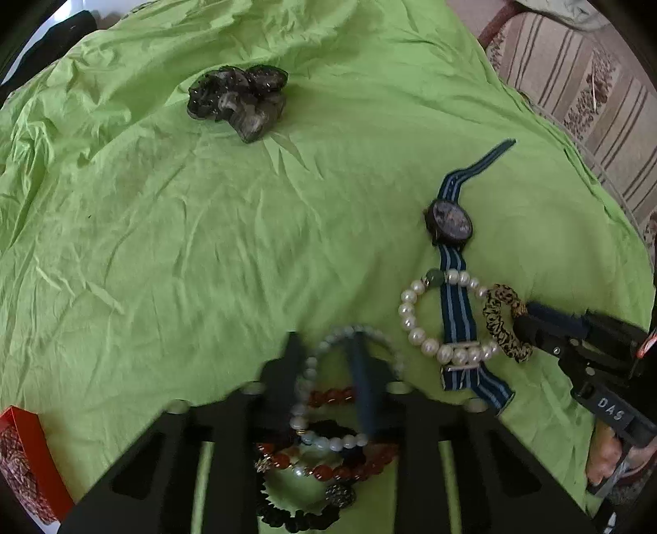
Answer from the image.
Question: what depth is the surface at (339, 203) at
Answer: 164 mm

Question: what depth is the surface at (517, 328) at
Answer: 129 mm

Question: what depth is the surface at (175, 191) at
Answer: 158 mm

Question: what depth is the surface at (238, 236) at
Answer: 144 mm

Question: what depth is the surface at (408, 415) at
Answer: 65 mm

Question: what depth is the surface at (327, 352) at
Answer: 119 mm

